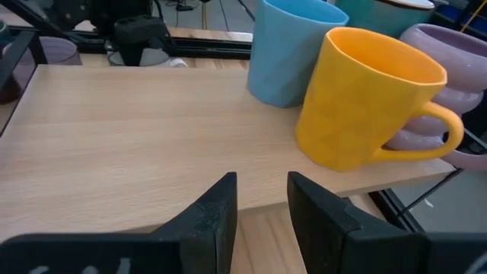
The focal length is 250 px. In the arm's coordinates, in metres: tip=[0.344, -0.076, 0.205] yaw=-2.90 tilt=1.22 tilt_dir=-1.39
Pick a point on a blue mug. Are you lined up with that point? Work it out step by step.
Blue mug: at (294, 22)
Spot straight below the gripper: (236, 254)
Error right in the picture: about 0.030 m
Error up in the picture: about 0.154 m
Picture right, in the arm's axes = (cos(yaw), sin(yaw)) = (cos(-2.90), sin(-2.90)) = (-0.971, -0.239)
Picture up, in the arm's axes = (-sin(yaw), cos(yaw)) = (0.239, -0.971)
Move = error right * picture right + error up * picture up = 0.030 * (-0.971, -0.239) + 0.154 * (0.239, -0.971) = (0.008, -0.157) m
Goal = tip + move = (0.344, -0.076) + (0.008, -0.157) = (0.352, -0.233) m
Distance to move = sqrt(0.008^2 + (-0.157)^2) = 0.157 m
Lined up (within 0.02 m)? 0.157 >= 0.02, so no
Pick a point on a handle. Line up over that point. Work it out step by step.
Handle: at (431, 109)
Spot straight below the gripper: (236, 254)
Error right in the picture: about 0.116 m
Error up in the picture: about 0.067 m
Picture right, in the arm's axes = (cos(yaw), sin(yaw)) = (cos(-2.90), sin(-2.90)) = (-0.971, -0.239)
Picture up, in the arm's axes = (-sin(yaw), cos(yaw)) = (0.239, -0.971)
Move = error right * picture right + error up * picture up = 0.116 * (-0.971, -0.239) + 0.067 * (0.239, -0.971) = (-0.097, -0.093) m
Goal = tip + move = (0.344, -0.076) + (-0.097, -0.093) = (0.247, -0.169) m
Distance to move = sqrt((-0.097)^2 + (-0.093)^2) = 0.134 m
Lined up to begin with (within 0.02 m)? 0.134 >= 0.02, so no
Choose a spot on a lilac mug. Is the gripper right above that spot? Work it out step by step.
Lilac mug: at (455, 49)
Spot straight below the gripper: (236, 254)
Error right in the picture: about 0.150 m
Error up in the picture: about 0.121 m
Picture right, in the arm's axes = (cos(yaw), sin(yaw)) = (cos(-2.90), sin(-2.90)) = (-0.971, -0.239)
Picture up, in the arm's axes = (-sin(yaw), cos(yaw)) = (0.239, -0.971)
Move = error right * picture right + error up * picture up = 0.150 * (-0.971, -0.239) + 0.121 * (0.239, -0.971) = (-0.117, -0.153) m
Goal = tip + move = (0.344, -0.076) + (-0.117, -0.153) = (0.227, -0.229) m
Distance to move = sqrt((-0.117)^2 + (-0.153)^2) = 0.193 m
Lined up (within 0.02 m)? 0.193 >= 0.02, so no
